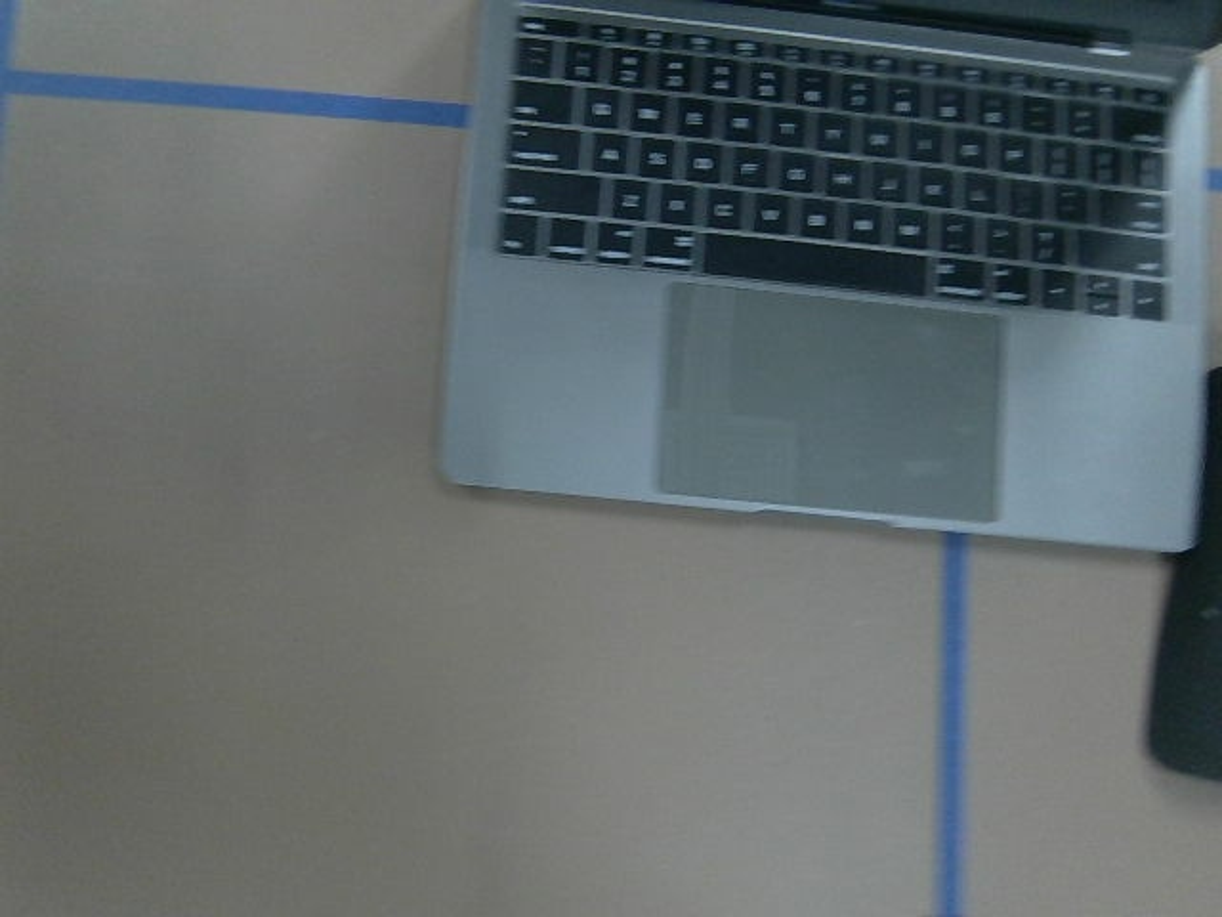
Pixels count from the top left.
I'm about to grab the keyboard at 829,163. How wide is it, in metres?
0.103 metres
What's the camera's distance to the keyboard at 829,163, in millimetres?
364 millimetres
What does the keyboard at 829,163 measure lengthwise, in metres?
0.274 metres
